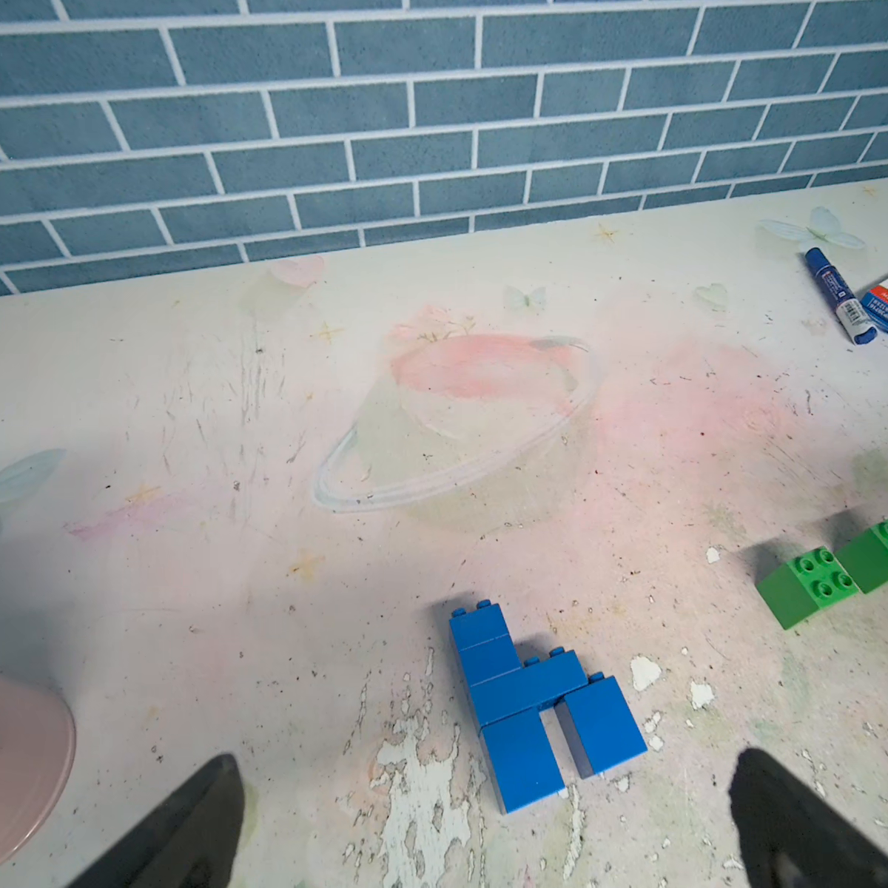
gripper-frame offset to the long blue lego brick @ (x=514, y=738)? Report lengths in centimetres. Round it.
right 1, down 14, forward 11
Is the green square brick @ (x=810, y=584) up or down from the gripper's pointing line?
down
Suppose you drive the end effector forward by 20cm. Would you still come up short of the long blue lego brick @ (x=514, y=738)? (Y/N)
N
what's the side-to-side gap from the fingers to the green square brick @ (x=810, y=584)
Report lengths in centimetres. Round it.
right 20
